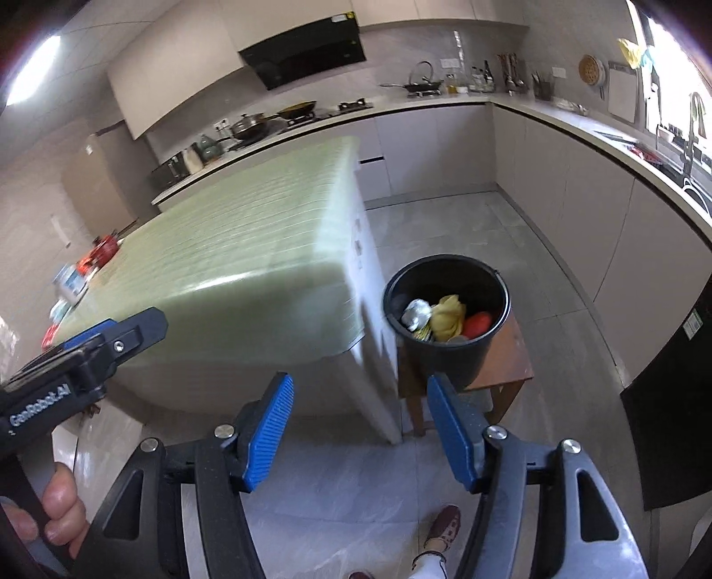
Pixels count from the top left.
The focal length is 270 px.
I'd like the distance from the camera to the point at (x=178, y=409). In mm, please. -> roughly 1208 mm
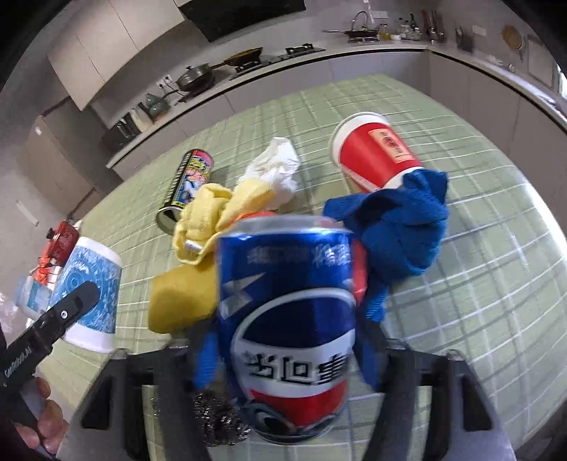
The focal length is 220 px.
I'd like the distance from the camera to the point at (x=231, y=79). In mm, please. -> roughly 1213 mm
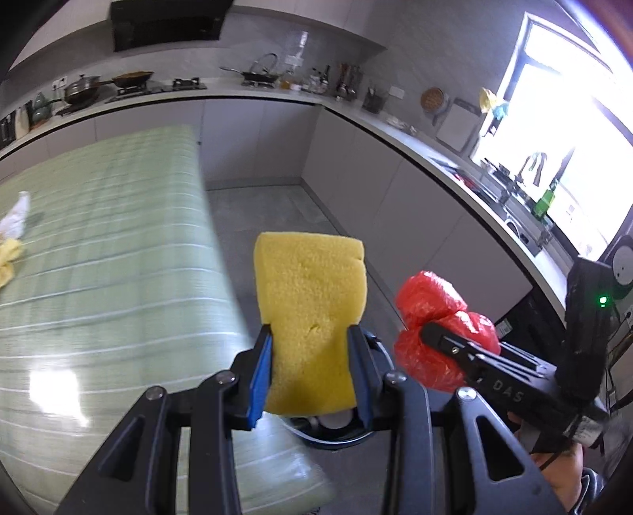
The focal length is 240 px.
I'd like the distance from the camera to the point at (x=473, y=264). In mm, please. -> roughly 850 mm
